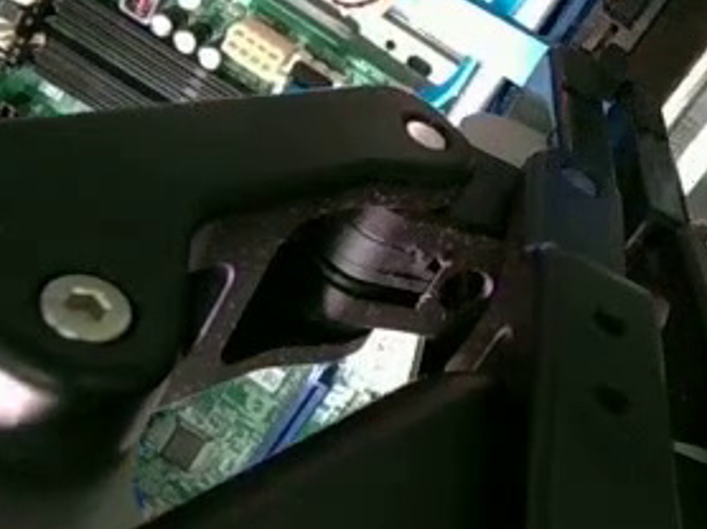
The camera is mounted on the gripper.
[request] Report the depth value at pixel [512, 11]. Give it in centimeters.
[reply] About 17.6cm.
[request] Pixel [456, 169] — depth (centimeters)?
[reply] About 11.1cm.
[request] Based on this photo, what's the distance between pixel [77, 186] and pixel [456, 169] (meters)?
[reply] About 0.043m.
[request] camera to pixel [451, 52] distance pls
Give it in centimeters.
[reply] About 32.7cm.
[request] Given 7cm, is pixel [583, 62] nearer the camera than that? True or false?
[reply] False.
